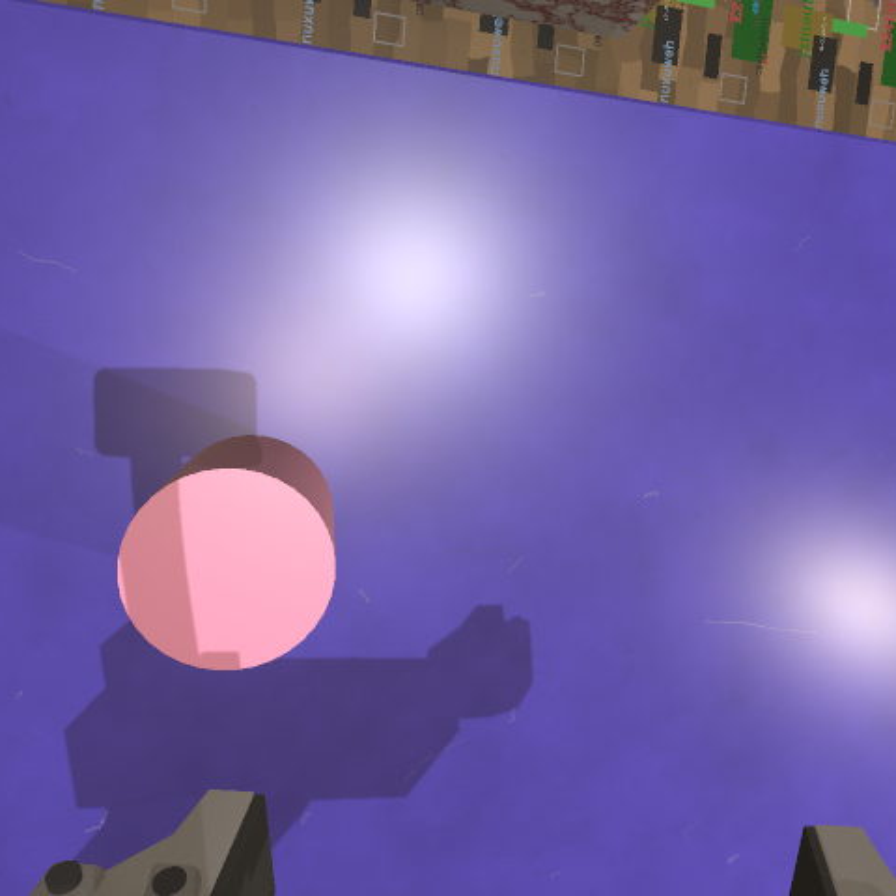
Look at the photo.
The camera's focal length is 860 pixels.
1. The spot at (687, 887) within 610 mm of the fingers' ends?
yes
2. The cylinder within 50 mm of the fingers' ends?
no
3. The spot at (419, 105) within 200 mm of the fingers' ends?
no
